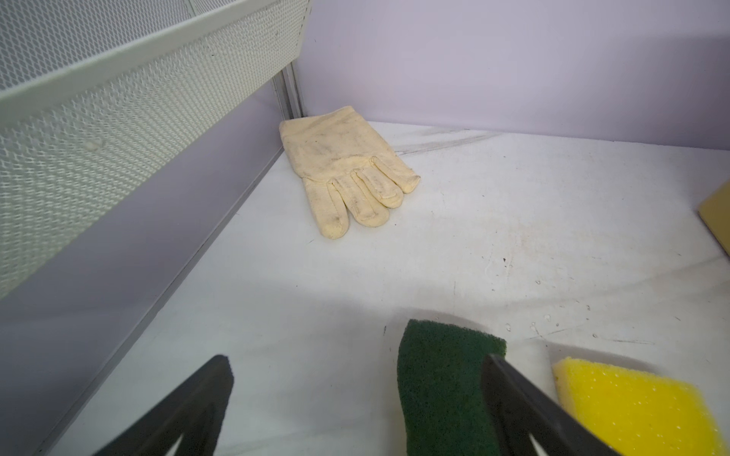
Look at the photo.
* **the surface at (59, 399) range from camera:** 20.0 cm
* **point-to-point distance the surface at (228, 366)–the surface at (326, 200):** 22.0 cm
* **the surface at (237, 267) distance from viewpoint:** 26.2 cm
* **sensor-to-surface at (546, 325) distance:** 20.1 cm
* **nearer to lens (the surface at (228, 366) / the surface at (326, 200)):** The surface at (228, 366)
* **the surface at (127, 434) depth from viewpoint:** 6.1 cm
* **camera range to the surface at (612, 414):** 14.8 cm
